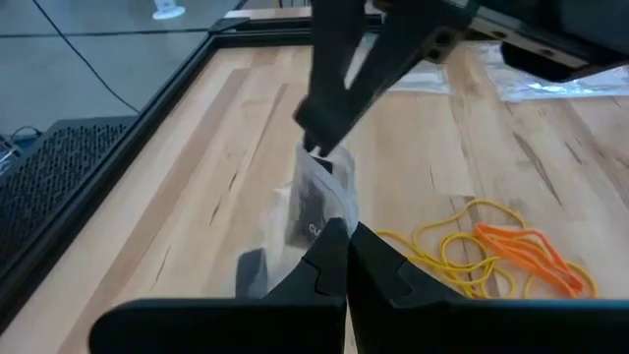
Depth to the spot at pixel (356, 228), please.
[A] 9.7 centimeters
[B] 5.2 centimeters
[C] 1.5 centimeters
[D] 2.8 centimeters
A
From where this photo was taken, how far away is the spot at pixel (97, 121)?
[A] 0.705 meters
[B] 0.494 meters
A
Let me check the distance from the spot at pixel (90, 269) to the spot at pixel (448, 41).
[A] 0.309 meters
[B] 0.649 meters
A
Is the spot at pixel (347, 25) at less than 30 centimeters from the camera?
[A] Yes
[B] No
A
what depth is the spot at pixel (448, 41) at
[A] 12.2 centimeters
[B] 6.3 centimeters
A
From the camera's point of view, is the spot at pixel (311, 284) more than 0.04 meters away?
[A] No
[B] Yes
B
